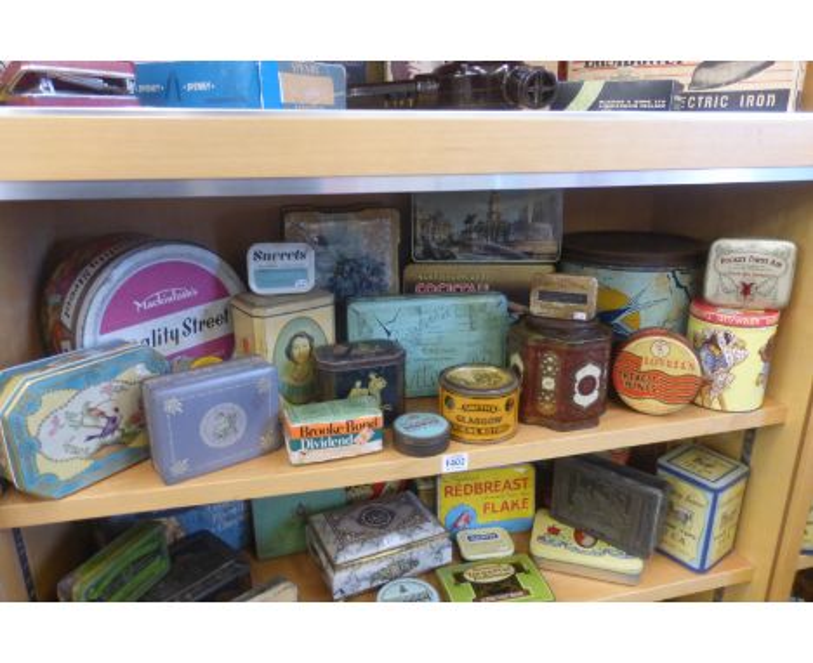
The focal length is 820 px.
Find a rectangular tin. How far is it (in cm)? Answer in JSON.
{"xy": [435, 332], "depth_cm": 100.3}
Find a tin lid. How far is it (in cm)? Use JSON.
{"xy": [633, 249], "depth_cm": 103.1}
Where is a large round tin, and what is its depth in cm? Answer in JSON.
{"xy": [638, 276], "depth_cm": 100.4}
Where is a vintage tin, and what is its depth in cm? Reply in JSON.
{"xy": [143, 297], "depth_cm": 90.5}
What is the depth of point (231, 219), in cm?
107.0
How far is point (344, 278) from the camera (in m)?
1.027
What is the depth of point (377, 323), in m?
0.986
